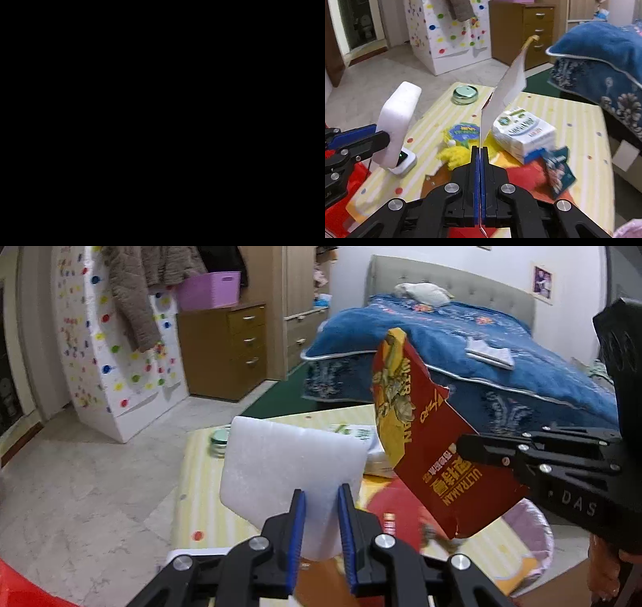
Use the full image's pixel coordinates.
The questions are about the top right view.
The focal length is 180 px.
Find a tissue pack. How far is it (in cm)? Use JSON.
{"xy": [523, 135], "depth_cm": 25.5}
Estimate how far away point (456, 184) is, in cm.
8.0
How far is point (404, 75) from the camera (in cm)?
168.4
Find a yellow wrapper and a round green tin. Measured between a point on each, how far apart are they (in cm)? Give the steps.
Yellow wrapper: pixel (457, 152), depth ~ 25.0 cm
Round green tin: pixel (465, 95), depth ~ 47.1 cm
Offset across the image ~ 9.7 cm
Depth offset = 47.1 - 25.0 = 22.1 cm
Distance = sqrt(offset across the image**2 + depth offset**2) = sqrt(9.7**2 + 22.1**2) = 24.1 cm
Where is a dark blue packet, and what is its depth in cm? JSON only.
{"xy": [558, 172], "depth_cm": 24.6}
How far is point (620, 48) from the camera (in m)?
0.376
